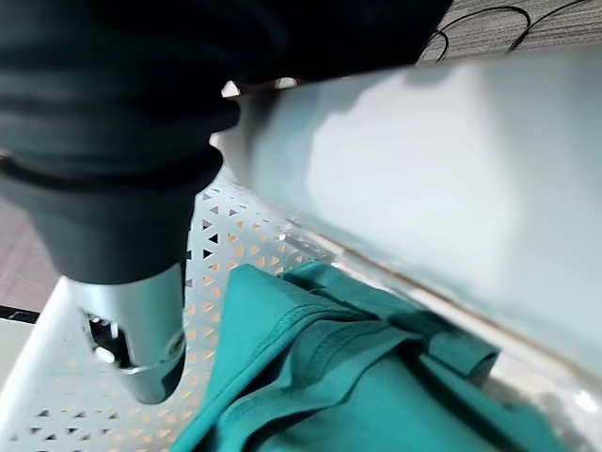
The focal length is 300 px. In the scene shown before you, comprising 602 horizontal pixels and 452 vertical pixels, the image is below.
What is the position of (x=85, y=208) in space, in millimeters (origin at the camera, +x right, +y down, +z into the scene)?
(-43, -7, 63)

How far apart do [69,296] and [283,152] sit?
0.368 ft

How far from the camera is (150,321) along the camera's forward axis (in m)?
0.082

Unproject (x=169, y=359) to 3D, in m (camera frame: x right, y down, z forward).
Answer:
(-0.038, 0.039, 0.097)

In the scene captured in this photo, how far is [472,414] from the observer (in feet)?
0.263

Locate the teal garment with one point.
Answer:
(329, 378)

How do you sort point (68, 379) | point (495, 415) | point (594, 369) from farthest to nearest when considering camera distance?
1. point (68, 379)
2. point (495, 415)
3. point (594, 369)

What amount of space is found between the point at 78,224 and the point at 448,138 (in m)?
0.081

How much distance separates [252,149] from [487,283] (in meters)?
0.080

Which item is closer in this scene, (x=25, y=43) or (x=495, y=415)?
(x=25, y=43)

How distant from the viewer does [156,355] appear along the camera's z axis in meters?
0.090

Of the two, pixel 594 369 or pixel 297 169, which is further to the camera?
pixel 297 169

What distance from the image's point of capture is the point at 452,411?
7.9 centimetres

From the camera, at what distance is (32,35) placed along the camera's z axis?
5.5 cm

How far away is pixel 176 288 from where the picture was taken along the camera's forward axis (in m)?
0.088

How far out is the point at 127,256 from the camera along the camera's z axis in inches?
2.70

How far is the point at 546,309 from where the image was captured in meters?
0.068

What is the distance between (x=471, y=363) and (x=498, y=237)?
5.0 cm
